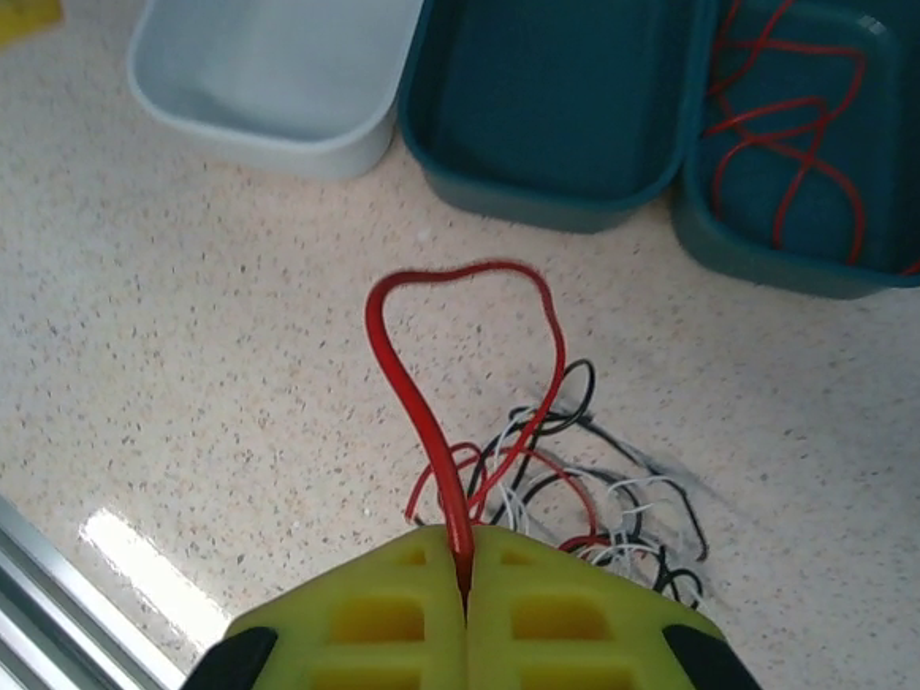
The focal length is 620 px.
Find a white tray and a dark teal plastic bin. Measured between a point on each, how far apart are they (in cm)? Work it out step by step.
White tray: at (268, 53), depth ≈ 43.5 cm
Dark teal plastic bin: at (559, 60), depth ≈ 43.2 cm
Gap in the image plane ≈ 20.5 cm
Depth gap = 43.5 - 43.2 = 0.3 cm
Straight-line distance = sqrt(gap in the image plane^2 + depth gap^2) = sqrt(20.5^2 + 0.3^2) = 20.5 cm
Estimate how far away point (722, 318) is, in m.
0.387
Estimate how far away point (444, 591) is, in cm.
7.1
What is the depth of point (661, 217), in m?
0.404
